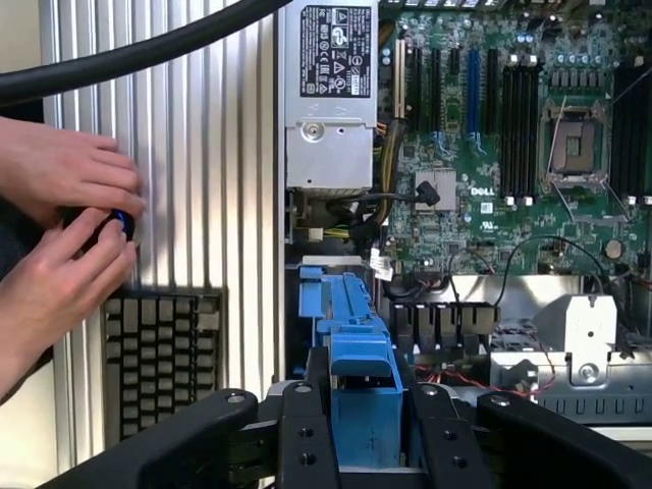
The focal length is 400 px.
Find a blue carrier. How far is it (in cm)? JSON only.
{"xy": [359, 351], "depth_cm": 11.9}
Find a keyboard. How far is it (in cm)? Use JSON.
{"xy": [163, 357], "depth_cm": 43.6}
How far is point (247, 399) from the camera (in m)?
0.102
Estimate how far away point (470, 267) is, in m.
0.450
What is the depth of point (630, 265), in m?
0.453
